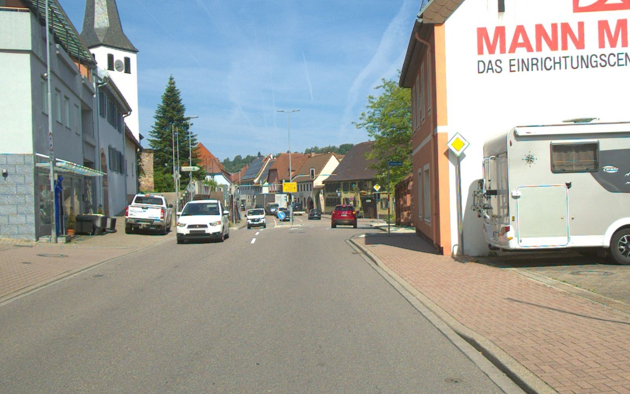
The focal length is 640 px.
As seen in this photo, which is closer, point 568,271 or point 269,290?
point 269,290

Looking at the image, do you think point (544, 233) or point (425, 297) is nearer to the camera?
point (425, 297)

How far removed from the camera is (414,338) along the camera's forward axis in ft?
23.1

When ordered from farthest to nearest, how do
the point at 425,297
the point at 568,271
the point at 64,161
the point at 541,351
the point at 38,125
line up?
the point at 64,161, the point at 38,125, the point at 568,271, the point at 425,297, the point at 541,351

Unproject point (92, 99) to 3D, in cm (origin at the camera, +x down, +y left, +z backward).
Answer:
(-478, 1143, -3283)

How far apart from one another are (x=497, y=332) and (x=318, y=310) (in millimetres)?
2761

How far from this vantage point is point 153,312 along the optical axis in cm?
876

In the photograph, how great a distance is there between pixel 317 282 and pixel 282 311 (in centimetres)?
311

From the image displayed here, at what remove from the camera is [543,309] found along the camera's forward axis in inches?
328

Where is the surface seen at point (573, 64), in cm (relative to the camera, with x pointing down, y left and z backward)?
(-317, -650, -1597)

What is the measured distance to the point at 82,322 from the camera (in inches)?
332

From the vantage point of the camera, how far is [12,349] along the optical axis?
6918 millimetres

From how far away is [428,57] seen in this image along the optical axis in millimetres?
17010

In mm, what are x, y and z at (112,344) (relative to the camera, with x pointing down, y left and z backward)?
(1513, 2182, -6879)

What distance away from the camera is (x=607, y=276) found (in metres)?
11.0

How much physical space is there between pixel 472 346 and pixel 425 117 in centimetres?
1404

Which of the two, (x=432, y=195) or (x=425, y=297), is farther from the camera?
(x=432, y=195)

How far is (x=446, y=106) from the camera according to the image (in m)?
15.8

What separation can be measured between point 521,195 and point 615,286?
3692mm

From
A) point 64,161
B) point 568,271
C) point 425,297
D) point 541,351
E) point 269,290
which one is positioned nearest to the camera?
point 541,351

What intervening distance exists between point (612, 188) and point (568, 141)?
1.29 meters

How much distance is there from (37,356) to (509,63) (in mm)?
13312

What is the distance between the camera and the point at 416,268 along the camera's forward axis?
14.1 metres
